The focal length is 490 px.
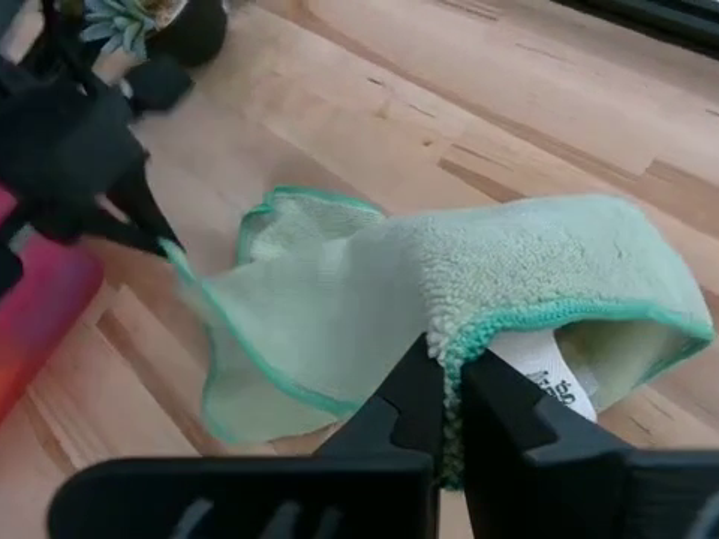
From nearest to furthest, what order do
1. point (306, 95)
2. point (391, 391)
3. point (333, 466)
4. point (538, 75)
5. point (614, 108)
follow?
point (333, 466) → point (391, 391) → point (614, 108) → point (538, 75) → point (306, 95)

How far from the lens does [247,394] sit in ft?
1.149

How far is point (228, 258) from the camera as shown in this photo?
39.5 cm

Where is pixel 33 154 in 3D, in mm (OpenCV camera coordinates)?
(-174, -62, 275)

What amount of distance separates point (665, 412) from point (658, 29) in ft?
0.778

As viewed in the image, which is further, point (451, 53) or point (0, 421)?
point (0, 421)

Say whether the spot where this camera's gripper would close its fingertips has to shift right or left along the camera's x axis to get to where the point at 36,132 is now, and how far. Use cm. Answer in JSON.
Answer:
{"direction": "left", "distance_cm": 19.4}

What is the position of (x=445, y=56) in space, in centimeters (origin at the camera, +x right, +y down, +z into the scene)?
(6.4, -15.9, 35.6)

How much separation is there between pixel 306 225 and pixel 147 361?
0.574ft

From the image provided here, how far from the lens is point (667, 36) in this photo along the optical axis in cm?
28.9

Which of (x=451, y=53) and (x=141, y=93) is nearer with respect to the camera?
(x=141, y=93)

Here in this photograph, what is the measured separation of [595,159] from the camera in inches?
11.48

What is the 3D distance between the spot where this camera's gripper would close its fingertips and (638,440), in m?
0.204

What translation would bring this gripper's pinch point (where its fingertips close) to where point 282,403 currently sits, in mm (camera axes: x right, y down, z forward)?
(-72, 73, 229)

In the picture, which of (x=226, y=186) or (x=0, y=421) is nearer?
(x=226, y=186)

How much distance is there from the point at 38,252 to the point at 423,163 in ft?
1.002

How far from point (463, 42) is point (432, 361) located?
32.9cm

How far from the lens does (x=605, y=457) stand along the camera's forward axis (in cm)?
3.7

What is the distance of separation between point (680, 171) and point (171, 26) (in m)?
0.393

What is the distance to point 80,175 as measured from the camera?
0.285 m

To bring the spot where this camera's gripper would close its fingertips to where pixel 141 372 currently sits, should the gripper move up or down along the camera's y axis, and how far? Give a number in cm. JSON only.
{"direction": "down", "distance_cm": 6.3}

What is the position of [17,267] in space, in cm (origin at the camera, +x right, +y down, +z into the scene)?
(-18.5, -0.1, 27.9)

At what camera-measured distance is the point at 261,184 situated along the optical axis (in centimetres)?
40.0

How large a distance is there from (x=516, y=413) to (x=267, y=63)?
1.405 feet

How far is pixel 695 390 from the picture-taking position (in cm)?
24.1

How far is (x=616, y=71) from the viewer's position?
0.299 meters

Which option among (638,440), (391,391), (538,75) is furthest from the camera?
(538,75)
